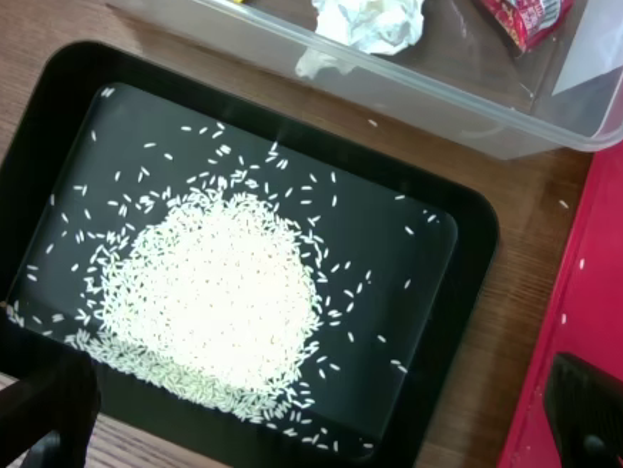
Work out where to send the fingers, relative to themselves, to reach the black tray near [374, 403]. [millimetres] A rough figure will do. 30 mm right, 158 mm down, 133 mm forward
